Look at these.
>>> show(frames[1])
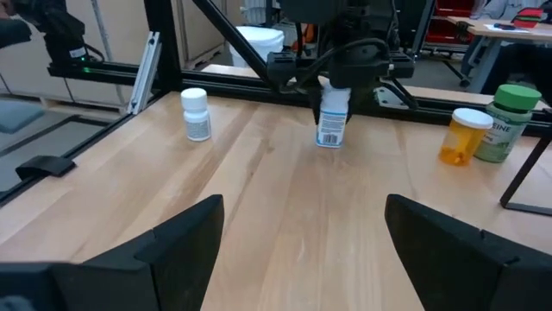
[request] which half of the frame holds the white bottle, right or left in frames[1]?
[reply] Left.
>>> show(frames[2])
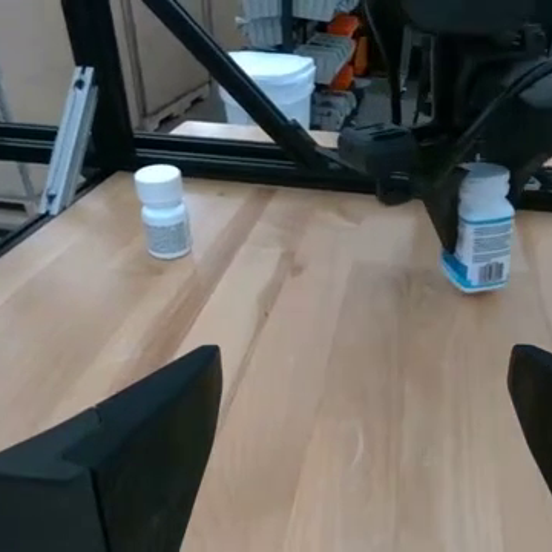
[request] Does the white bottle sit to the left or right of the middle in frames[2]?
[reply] Left.
